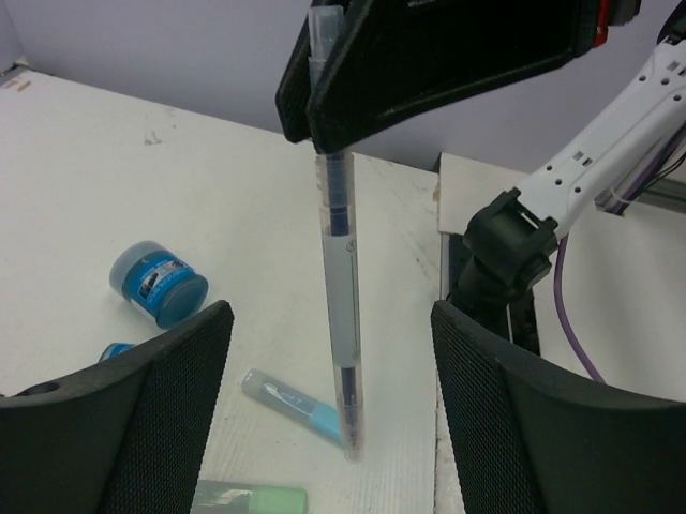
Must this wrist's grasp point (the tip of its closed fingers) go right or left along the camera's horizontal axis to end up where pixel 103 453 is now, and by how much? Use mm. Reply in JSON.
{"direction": "left", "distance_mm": 34}

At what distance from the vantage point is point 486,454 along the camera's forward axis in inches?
3.71

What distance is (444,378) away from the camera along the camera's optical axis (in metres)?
0.13

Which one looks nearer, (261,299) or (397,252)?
(261,299)

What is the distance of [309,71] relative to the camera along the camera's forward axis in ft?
0.32

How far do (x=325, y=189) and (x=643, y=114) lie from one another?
39.6 centimetres

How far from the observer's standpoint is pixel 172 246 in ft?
1.63

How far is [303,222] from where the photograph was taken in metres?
0.56

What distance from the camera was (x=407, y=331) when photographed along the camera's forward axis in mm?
480

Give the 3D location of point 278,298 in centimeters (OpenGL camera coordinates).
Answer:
(-8.1, -4.3, -47.7)

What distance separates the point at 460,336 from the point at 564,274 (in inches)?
21.26

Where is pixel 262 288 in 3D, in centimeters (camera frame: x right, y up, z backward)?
(-10.1, -3.3, -48.1)

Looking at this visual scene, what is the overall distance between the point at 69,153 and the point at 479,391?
648 mm

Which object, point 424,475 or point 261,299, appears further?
point 261,299

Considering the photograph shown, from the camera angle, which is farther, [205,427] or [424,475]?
[424,475]

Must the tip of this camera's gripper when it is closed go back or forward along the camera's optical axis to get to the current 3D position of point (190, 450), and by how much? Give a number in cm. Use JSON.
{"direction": "back", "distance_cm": 3.8}

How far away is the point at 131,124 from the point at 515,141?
0.60 m

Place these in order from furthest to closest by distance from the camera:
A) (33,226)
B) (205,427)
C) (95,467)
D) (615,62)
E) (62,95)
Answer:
(62,95)
(615,62)
(33,226)
(205,427)
(95,467)

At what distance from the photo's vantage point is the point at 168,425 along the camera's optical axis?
0.10 m

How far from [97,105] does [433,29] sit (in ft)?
2.32

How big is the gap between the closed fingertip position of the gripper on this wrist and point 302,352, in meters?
0.30

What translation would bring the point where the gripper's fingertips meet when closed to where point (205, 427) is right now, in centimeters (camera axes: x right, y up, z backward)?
(-3.4, -2.5, 2.6)

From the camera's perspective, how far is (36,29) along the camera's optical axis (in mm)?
667

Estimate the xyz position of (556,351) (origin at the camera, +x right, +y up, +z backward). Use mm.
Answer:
(248, -110, -496)

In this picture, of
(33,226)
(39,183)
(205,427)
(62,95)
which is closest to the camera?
(205,427)

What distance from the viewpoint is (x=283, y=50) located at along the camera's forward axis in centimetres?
62.7

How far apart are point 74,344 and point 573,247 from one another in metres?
0.65
